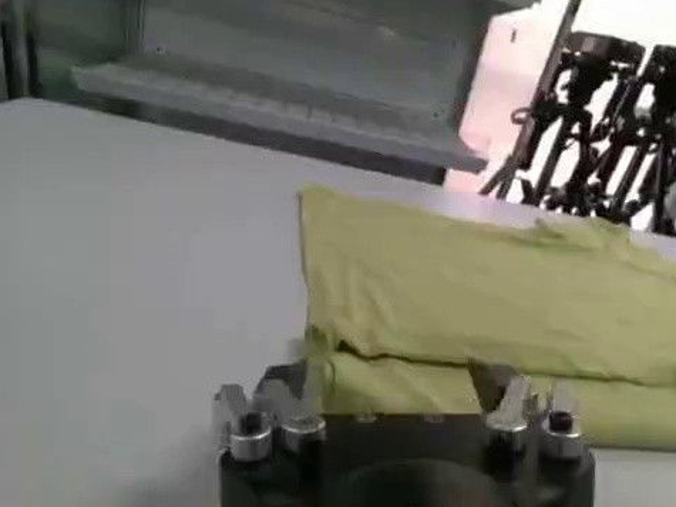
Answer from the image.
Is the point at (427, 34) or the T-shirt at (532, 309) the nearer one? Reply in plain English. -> Of the T-shirt at (532, 309) and the point at (427, 34), the one nearer the lens is the T-shirt at (532, 309).
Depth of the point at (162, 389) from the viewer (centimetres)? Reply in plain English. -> From the viewpoint of this photo, the point at (162, 389) is 22.4 centimetres away.
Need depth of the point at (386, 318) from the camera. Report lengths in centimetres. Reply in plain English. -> The camera is separated from the point at (386, 318) by 31.1 centimetres.
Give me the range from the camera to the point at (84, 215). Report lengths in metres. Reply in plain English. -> The point at (84, 215) lies at roughly 0.350 metres from the camera.
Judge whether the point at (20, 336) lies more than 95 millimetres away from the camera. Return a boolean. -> true
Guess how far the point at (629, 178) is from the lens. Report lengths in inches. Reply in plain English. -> The distance from the camera to the point at (629, 178) is 50.5 inches.
